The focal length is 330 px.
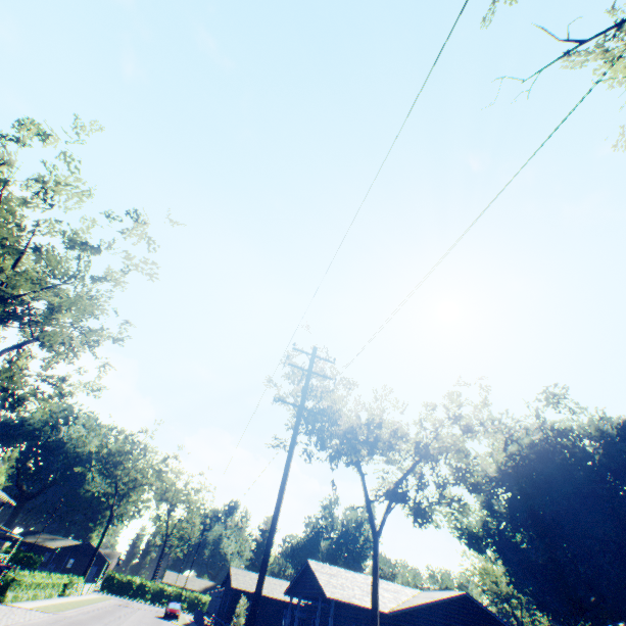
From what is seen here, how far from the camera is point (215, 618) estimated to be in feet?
154

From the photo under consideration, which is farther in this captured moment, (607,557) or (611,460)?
(611,460)

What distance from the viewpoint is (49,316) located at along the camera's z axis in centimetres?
2355

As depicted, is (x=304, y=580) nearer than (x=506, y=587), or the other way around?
(x=304, y=580)

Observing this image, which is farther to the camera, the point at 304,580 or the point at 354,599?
the point at 304,580

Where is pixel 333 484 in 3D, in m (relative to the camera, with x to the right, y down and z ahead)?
(1.39, 11.57, 21.77)

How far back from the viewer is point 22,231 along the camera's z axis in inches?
798

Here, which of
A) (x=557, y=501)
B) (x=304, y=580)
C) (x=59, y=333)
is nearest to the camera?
(x=59, y=333)

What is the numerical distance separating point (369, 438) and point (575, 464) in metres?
27.0

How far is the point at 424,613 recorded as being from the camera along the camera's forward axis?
22.5m

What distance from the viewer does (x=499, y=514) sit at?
34880 millimetres

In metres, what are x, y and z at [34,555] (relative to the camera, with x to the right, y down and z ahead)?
(-51.50, 44.90, 60.47)

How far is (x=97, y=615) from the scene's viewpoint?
96.9 feet

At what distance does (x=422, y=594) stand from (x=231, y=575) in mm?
30144

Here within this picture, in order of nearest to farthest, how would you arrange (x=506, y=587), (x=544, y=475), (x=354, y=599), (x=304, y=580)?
(x=354, y=599) → (x=304, y=580) → (x=544, y=475) → (x=506, y=587)

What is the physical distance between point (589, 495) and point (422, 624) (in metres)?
23.1

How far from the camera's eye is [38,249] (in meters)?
18.2

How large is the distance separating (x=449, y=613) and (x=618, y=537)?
2159 centimetres

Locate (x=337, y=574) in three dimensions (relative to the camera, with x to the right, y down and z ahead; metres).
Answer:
(1.94, 20.44, 25.19)

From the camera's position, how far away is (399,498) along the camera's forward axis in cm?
1830

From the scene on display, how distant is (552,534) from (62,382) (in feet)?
151

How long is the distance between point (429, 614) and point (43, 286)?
110 ft

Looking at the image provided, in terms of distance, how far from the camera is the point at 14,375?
20.0 meters
